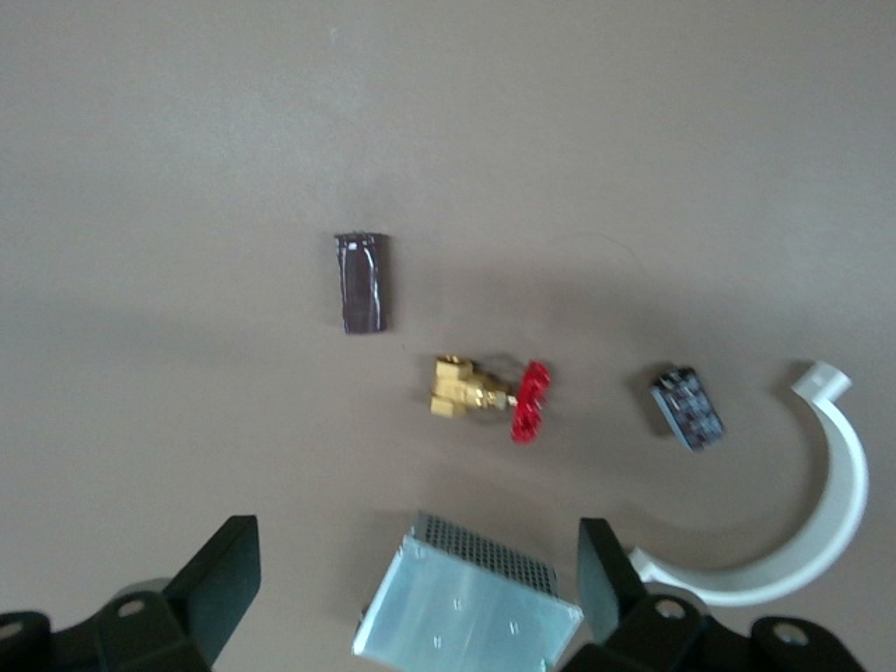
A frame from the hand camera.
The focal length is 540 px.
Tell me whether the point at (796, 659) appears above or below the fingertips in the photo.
below

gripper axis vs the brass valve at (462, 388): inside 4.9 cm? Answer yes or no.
yes

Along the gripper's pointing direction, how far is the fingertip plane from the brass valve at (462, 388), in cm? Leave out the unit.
18.0

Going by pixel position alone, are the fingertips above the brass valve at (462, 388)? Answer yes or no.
no

